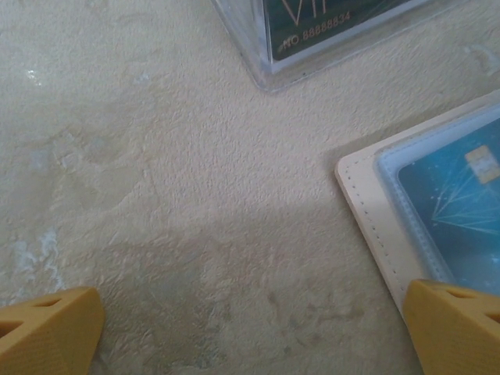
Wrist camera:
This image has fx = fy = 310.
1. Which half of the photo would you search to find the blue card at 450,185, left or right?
Right.
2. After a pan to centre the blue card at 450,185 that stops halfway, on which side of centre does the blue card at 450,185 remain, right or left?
Right.
